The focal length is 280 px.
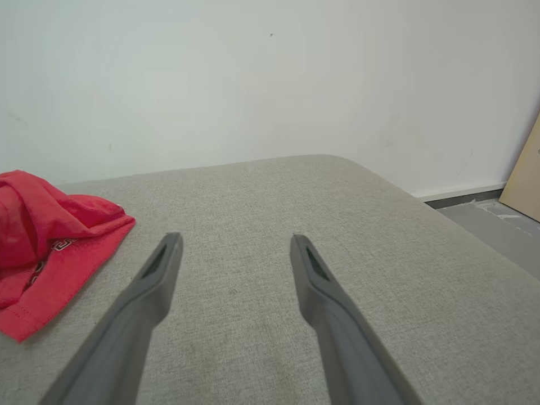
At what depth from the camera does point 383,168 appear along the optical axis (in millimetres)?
836

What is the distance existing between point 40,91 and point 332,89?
612mm

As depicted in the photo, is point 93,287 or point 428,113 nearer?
point 93,287

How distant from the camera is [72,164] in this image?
55.6cm

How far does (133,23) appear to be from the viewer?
475 millimetres

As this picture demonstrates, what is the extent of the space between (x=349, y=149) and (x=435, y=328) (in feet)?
2.000

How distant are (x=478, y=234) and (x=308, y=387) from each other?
3.055 ft

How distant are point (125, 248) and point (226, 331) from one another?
0.125 meters

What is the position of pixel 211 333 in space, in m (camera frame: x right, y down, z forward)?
(-0.040, 0.089, 0.185)

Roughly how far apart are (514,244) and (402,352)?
0.899 m

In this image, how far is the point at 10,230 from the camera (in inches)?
6.92

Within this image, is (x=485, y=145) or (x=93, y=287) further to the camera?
(x=485, y=145)

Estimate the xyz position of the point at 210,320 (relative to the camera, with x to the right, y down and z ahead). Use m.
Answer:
(-0.042, 0.083, 0.192)

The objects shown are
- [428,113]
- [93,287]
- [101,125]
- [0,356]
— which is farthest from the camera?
[428,113]

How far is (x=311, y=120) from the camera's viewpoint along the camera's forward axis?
0.686 meters

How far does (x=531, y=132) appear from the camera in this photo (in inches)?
36.08

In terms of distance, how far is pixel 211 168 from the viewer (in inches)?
16.89

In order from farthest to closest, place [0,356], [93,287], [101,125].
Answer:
[101,125], [93,287], [0,356]

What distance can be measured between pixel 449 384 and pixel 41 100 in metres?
0.702

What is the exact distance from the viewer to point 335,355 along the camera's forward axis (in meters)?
0.071

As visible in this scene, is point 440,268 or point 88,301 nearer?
point 88,301

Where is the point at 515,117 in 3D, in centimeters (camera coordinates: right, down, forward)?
(73.9, -25.8, 89.0)

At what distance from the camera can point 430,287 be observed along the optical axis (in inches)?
9.38
